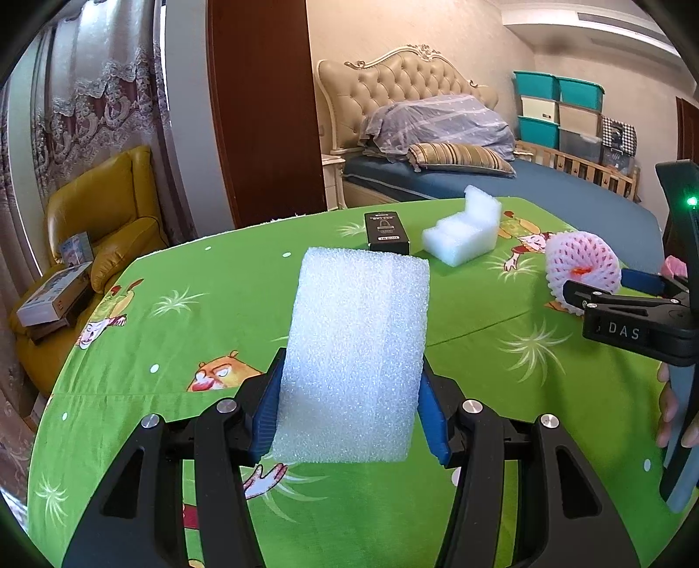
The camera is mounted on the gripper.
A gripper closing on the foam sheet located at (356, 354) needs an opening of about 5 cm.
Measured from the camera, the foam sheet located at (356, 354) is 10 cm away.
